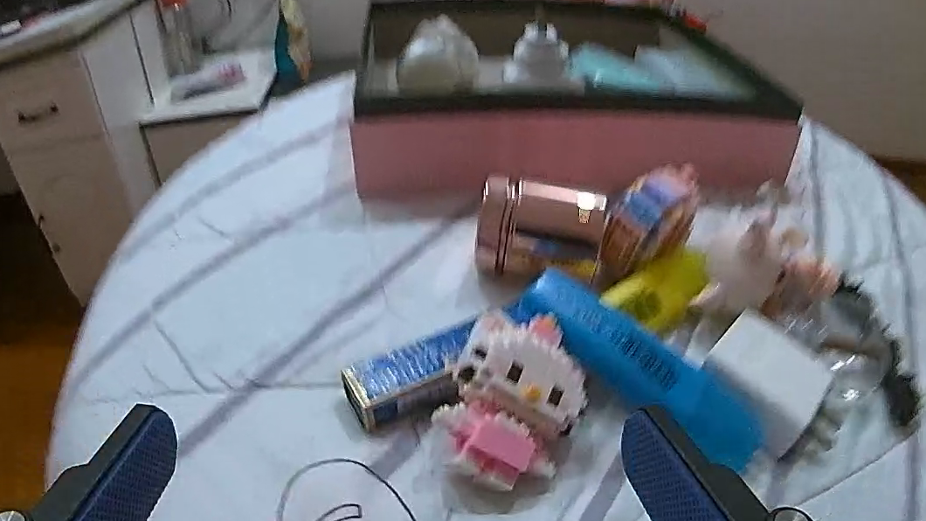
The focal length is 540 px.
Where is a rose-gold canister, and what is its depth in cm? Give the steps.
Location: (530, 227)
Opposite edges: (477, 221), (600, 242)
Size in pixels = √((600 - 477)² + (242 - 221)²) = 125 px
Physical size ≈ 5.1 cm
Distance = focal length · physical size / size in pixels = 540 · 5.1 / 125 = 22.0 cm
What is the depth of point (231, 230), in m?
0.27
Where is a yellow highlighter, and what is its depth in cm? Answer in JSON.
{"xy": [657, 295], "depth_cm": 20.0}
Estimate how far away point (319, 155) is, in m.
0.33
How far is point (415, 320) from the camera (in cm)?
21.6
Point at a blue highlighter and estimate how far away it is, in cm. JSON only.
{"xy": [618, 350], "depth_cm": 16.7}
